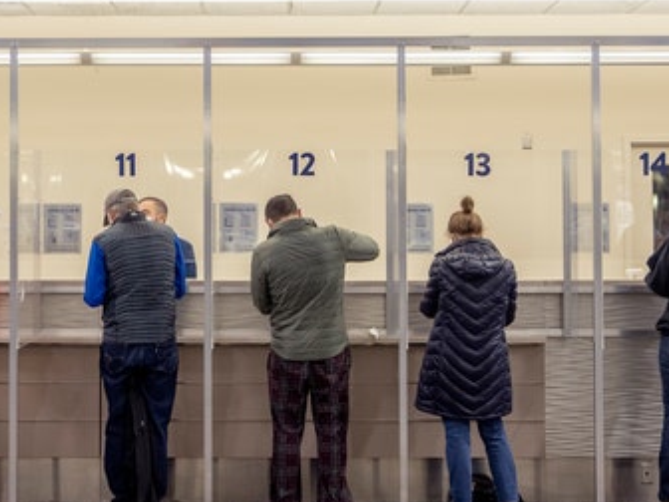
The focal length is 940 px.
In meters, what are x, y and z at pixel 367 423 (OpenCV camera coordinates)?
(0.16, 0.86, 4.74)

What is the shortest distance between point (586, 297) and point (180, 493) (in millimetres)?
2281

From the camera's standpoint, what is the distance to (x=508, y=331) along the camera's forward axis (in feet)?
15.9

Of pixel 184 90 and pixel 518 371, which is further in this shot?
pixel 184 90

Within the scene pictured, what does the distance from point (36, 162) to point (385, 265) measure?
198cm

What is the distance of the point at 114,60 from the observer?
490 centimetres

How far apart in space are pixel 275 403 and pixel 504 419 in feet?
3.96

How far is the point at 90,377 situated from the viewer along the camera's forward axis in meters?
4.66

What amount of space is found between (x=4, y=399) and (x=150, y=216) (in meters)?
1.17

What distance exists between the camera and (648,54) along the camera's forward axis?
194 inches

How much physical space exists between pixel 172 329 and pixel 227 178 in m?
1.20

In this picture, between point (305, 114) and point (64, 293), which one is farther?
point (305, 114)

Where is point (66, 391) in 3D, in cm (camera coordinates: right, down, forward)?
(-134, 70, 466)

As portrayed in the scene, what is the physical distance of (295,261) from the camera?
4.24 meters

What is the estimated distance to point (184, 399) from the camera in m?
4.70

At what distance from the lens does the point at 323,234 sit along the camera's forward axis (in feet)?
14.2

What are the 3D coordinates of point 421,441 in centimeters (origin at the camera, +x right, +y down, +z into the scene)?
(43, 95, 476)

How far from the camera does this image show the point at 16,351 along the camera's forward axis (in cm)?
440

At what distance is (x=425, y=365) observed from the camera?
14.4 feet

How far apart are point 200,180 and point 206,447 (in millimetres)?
1765

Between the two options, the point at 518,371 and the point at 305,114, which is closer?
the point at 518,371
